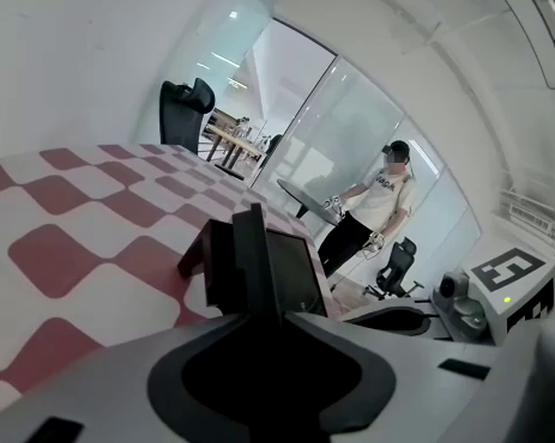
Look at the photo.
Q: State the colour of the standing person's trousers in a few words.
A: Black
Q: camera-to-point at <412, 289> minus camera-to-point at <332, 107> (m)? A rough figure will do.
A: 0.6
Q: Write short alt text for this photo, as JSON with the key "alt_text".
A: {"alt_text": "Tilted wide-angle view from a gripper over a checkered tablecloth, with a person in a headset standing in a bright office with glass walls."}
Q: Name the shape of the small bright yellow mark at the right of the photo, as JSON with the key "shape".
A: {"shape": "round"}
Q: Report the depth value at the point at <279, 116>. Give it in m. A rough figure will do.
A: 2.5
Q: Is the point at <130, 216> more distant from the camera than 0.1 metres?
A: yes
Q: Tell me which of the person at <379, 201> and the office chair at <402, 267> sits nearer to the lens.
A: person
